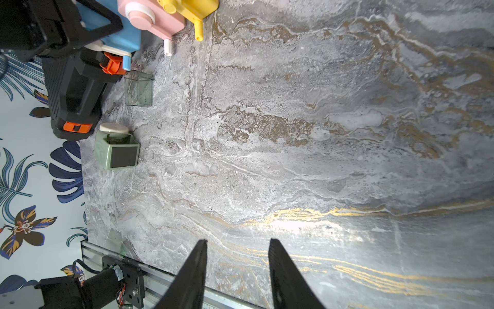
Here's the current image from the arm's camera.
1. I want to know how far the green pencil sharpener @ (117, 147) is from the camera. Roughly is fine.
The green pencil sharpener @ (117, 147) is at a depth of 318 mm.
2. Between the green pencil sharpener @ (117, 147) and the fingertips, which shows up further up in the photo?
The green pencil sharpener @ (117, 147) is further up in the photo.
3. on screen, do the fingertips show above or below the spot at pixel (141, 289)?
The fingertips appear above the spot at pixel (141, 289) in the 2D image.
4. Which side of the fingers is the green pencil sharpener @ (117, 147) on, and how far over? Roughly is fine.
Lining my fingers up with the green pencil sharpener @ (117, 147) takes a sideways move of 226 mm left.
